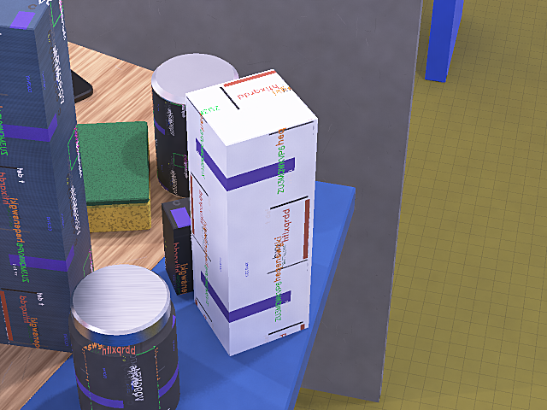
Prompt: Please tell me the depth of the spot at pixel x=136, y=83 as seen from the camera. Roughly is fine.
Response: 47 inches

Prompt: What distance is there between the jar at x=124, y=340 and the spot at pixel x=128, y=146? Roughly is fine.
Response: 12 inches

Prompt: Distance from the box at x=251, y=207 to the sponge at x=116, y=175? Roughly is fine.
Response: 9 inches

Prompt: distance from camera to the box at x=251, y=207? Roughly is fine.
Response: 33 inches

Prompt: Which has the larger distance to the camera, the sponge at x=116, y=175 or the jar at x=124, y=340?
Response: the sponge

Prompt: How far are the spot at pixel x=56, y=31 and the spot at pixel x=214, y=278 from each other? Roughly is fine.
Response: 9 inches

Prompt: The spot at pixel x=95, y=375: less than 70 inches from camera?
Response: yes

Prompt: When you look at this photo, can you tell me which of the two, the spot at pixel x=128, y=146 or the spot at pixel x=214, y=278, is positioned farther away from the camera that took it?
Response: the spot at pixel x=128, y=146

